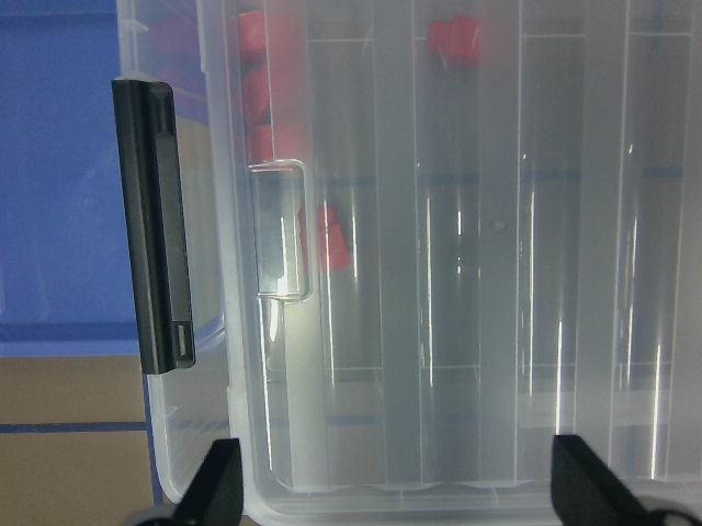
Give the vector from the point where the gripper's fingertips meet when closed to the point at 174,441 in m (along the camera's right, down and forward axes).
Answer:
(-0.133, 0.062, 0.183)

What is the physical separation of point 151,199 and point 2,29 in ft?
0.996

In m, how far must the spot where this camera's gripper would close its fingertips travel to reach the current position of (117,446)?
0.459

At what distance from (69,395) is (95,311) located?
0.307 feet

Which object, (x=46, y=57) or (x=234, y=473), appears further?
(x=46, y=57)

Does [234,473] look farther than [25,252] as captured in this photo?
No

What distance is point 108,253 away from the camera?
19.18 inches

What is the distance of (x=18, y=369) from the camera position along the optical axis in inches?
19.99

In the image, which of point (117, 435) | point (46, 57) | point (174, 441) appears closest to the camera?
point (174, 441)

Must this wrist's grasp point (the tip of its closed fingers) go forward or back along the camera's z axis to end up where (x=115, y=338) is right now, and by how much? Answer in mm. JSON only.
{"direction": "forward", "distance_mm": 320}

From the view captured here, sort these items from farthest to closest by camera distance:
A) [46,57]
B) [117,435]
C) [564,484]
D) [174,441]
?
[117,435], [46,57], [174,441], [564,484]

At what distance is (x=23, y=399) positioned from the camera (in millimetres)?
513

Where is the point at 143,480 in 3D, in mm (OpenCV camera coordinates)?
(-218, 224, 526)

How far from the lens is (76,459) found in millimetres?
524

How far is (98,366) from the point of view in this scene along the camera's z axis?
19.91 inches

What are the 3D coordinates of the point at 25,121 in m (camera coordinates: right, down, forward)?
(-0.304, -0.134, 0.469)

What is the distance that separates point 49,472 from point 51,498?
29 millimetres

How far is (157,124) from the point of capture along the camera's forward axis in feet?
0.995

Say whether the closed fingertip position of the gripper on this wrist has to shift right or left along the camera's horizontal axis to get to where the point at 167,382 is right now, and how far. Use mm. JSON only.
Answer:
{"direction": "left", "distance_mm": 133}

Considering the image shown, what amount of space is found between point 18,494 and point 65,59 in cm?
44.3

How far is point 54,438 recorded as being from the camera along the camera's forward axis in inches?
20.47

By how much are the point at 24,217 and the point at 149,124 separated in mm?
268

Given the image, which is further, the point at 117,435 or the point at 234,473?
the point at 117,435

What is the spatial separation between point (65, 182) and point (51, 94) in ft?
0.262

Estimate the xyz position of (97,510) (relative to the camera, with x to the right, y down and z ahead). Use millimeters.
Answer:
(-270, 258, 532)

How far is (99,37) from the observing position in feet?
1.499

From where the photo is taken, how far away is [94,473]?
52.6 centimetres
